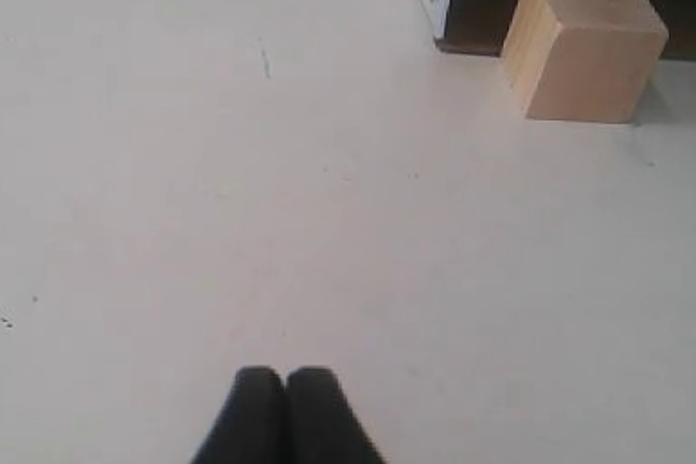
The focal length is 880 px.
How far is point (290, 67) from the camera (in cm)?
53.1
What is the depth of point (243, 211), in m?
0.424
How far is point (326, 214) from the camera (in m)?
0.429
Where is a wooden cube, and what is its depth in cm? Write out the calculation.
Position in the image: (585, 42)
Opposite edges: (506, 41), (661, 53)
Size in the image = √((661 - 506)² + (53 - 41)²) = 155 px
Actual size ≈ 8.6 cm
Distance = focal length × actual size / size in the image = 880 × 8.6 / 155 = 48.8 cm
